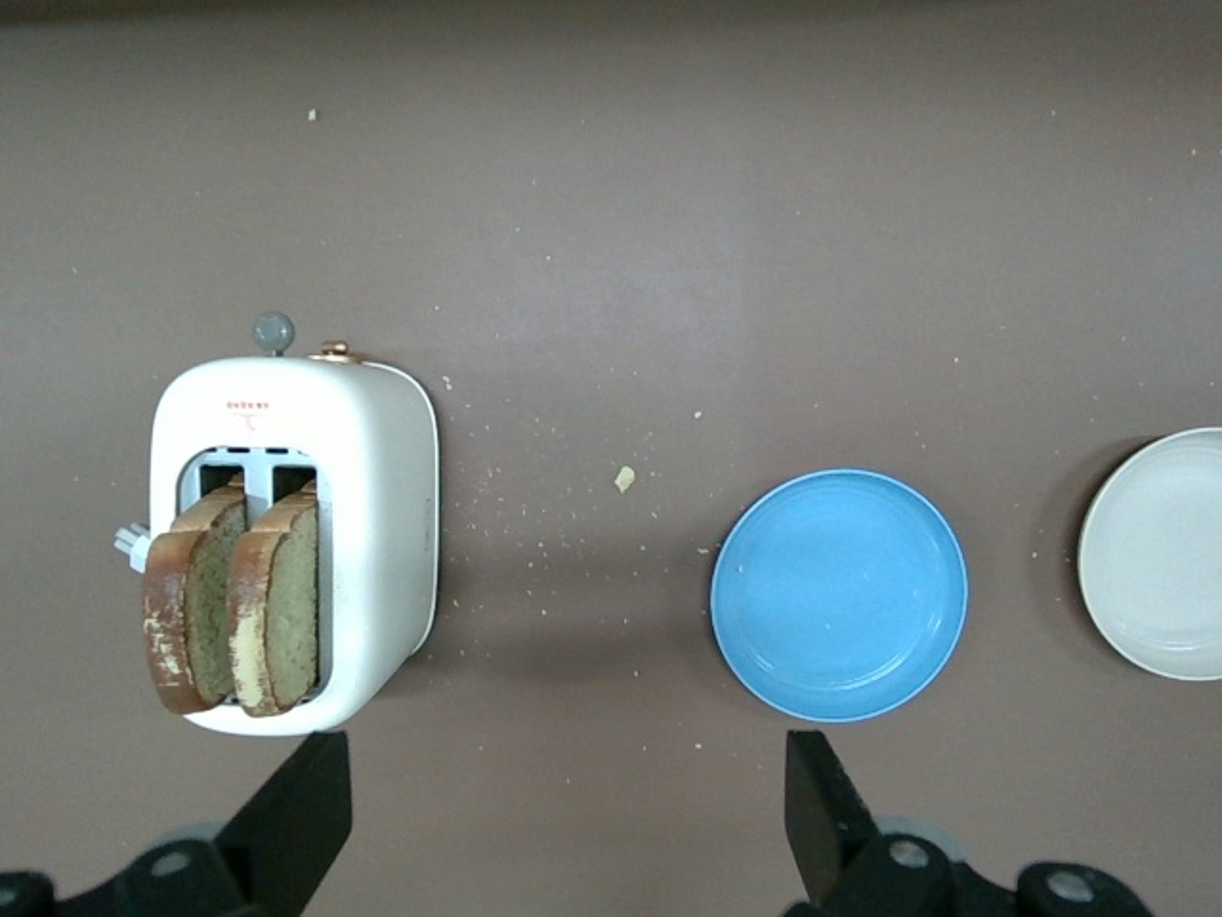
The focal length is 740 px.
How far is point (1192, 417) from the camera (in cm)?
57.6
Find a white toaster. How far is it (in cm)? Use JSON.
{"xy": [382, 497], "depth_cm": 43.8}
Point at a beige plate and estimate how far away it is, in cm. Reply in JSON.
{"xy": [1159, 554], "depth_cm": 57.6}
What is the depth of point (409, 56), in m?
0.547
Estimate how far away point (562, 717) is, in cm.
59.5
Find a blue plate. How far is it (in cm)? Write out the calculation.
Pixel: (839, 595)
Opposite edges: (747, 688), (931, 504)
Size in pixels = √((931 - 747)² + (688 - 504)²) = 260 px
Physical size ≈ 19.9 cm
Distance from the camera = focal length · physical size / size in pixels = 740 · 19.9 / 260 = 56.6 cm
